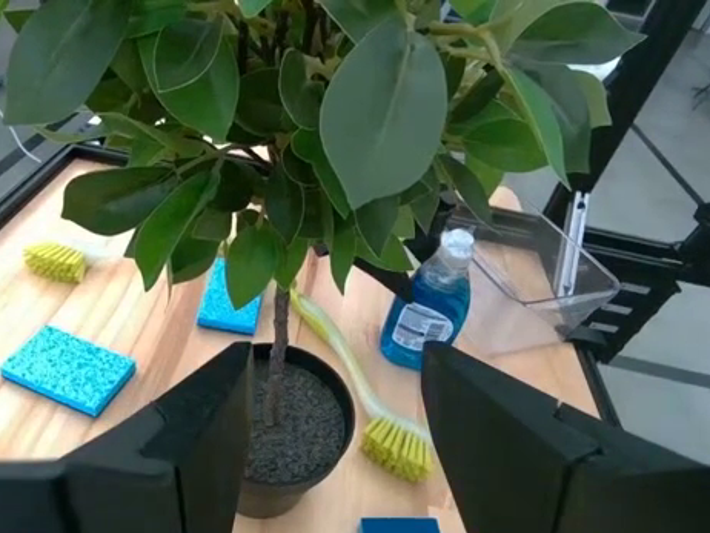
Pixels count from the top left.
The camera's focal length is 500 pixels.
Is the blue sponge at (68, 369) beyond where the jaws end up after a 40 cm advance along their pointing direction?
Nope

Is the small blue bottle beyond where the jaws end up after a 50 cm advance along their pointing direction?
Nope

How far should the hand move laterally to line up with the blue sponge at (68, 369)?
Left 22 cm

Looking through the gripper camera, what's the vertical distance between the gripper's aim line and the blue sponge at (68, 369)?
Down 18 cm

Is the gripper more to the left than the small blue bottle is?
Yep

